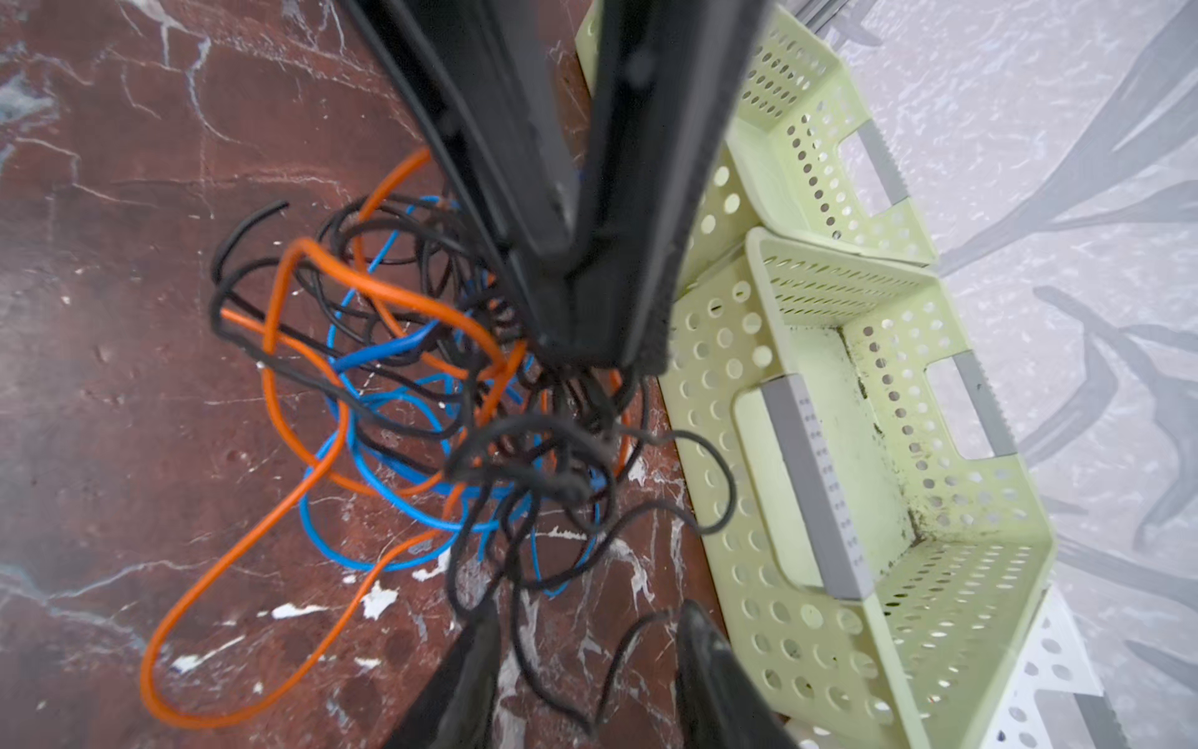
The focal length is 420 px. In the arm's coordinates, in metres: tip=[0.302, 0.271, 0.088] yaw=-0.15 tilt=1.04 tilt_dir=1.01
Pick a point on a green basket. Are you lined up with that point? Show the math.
Green basket: pixel (888, 666)
Going straight down, the gripper lands at: (468, 606)
Offset right in the picture ≈ 0.124 m
Offset up in the picture ≈ -0.016 m
Picture right, in the arm's axes = (cos(yaw), sin(yaw)) = (cos(-0.15), sin(-0.15)) = (0.989, -0.149)
Picture up, in the arm's axes = (-sin(yaw), cos(yaw)) = (0.149, 0.989)
Move = offset right * picture right + offset up * picture up = 0.124 * (0.989, -0.149) + (-0.016) * (0.149, 0.989) = (0.120, -0.034) m
New position = tip + move = (0.302, 0.271) + (0.120, -0.034) = (0.422, 0.237) m
Length of the move = sqrt(0.120^2 + (-0.034)^2) = 0.125 m
Lined up (within 0.02 m)? 0.125 >= 0.02, so no
